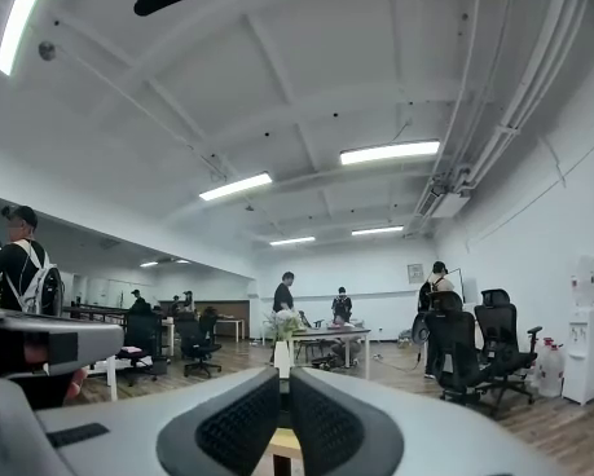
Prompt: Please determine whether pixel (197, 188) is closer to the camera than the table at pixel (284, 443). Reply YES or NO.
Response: NO

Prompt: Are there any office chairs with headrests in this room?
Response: Yes, there are.

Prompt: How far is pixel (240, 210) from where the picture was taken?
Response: 4.62 meters

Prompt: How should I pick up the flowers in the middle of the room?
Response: Gently, by the vase rather than the blooms.

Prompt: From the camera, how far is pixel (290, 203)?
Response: 4.54 meters

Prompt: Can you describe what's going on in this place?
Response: This is a large, bright room with white walls, a wood-look floor and long ceiling lights. Several people are standing around, some wearing caps and backpack-like gear, among tables and black office chairs. The jaws of a gripper show at the bottom of the view.

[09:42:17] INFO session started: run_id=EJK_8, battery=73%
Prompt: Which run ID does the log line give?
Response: The run ID in the log is EJK_8.

